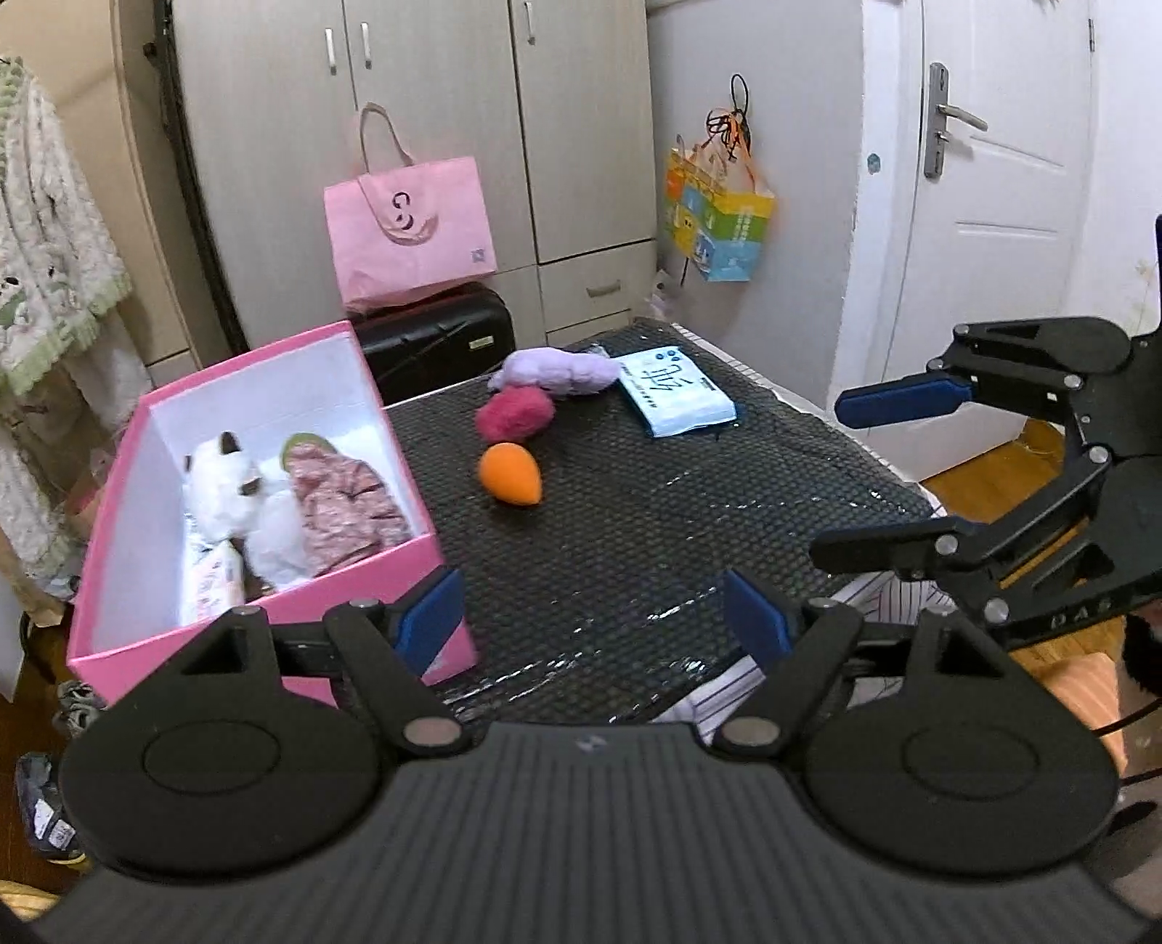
Of the blue-and-white tissue pack and the orange egg-shaped sponge, the more distant from the viewpoint is the blue-and-white tissue pack.
The orange egg-shaped sponge measures four centimetres across.
From the blue-and-white tissue pack at [675, 398] to the orange egg-shaped sponge at [510, 473] it is seventeen centimetres.
The pink box at [309, 381] and the purple plush at [558, 372] are twenty-two centimetres apart.
To fit around the purple plush, the fingers should spread four centimetres.
Measured along its longest side, the purple plush is about ten centimetres.
The pink box sits forty-two centimetres from the camera.
From the viewpoint of this photo, the purple plush is forty-five centimetres away.
